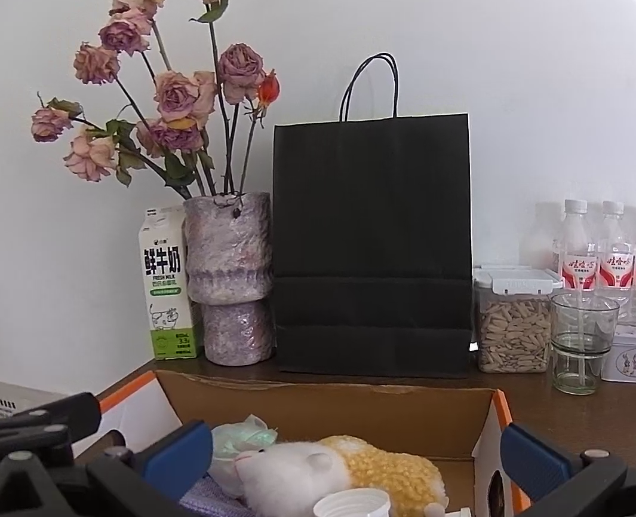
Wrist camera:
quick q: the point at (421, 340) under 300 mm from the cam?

no

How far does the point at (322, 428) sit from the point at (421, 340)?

Just about 211 mm.

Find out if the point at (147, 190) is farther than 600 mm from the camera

yes

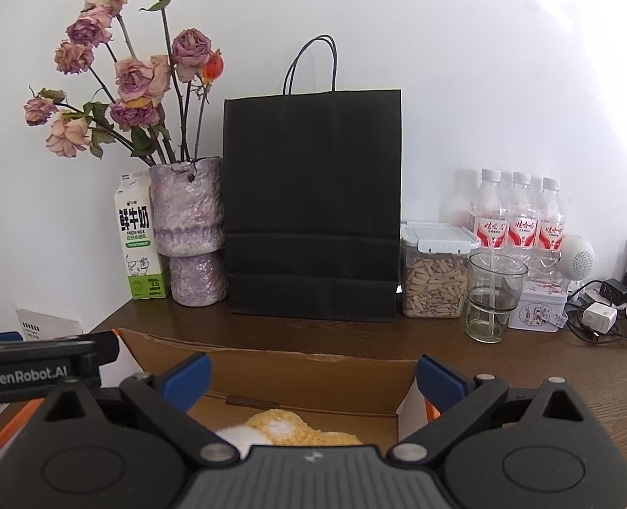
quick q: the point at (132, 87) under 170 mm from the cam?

no

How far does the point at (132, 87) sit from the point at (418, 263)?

Just about 455 mm.

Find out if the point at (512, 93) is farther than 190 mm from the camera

yes

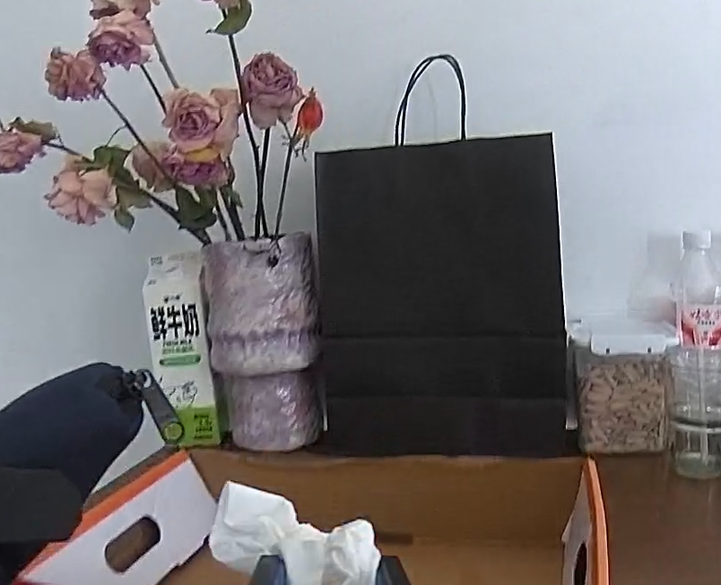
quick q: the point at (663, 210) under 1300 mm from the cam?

yes

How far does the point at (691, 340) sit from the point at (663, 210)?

Just about 155 mm.

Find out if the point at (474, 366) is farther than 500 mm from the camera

yes

